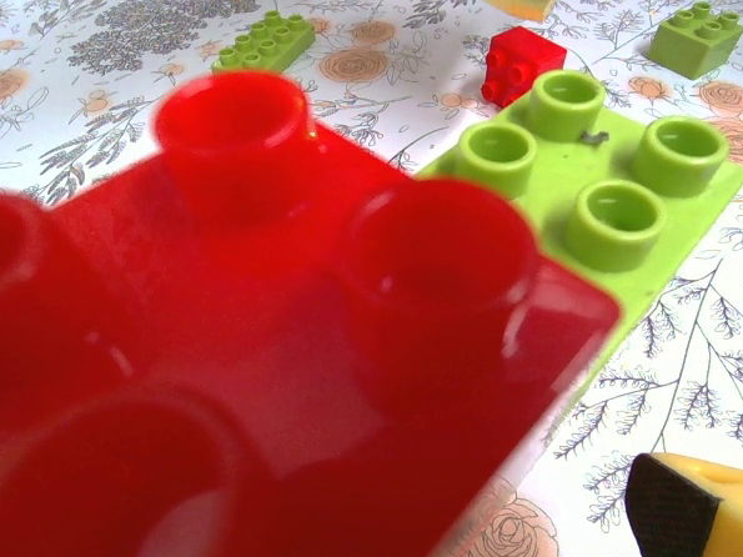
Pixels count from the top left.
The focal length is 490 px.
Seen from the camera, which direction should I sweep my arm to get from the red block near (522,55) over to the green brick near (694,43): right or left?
right
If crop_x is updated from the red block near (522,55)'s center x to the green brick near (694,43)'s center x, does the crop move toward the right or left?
right
